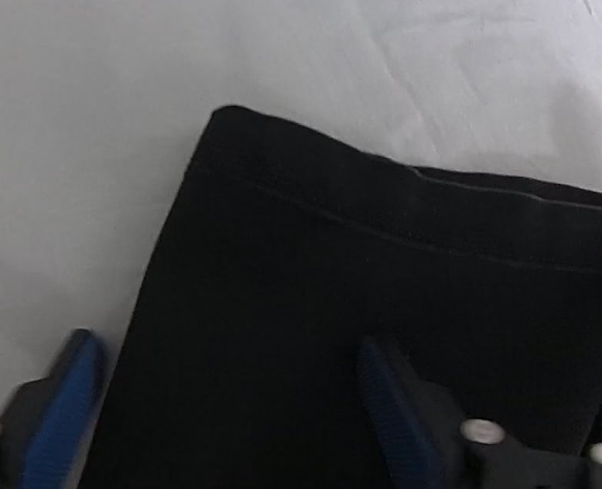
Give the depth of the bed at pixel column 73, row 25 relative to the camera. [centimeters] The camera is 17.9 cm from the bed at pixel column 73, row 25.
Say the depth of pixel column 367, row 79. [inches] 7.4 in or so.
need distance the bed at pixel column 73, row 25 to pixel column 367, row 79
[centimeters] Around 13.1 cm, point to point.
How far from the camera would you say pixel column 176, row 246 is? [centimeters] Estimated at 15.3 cm.
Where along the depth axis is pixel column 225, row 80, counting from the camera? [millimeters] Approximately 179 mm.
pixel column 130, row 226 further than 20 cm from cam Nope
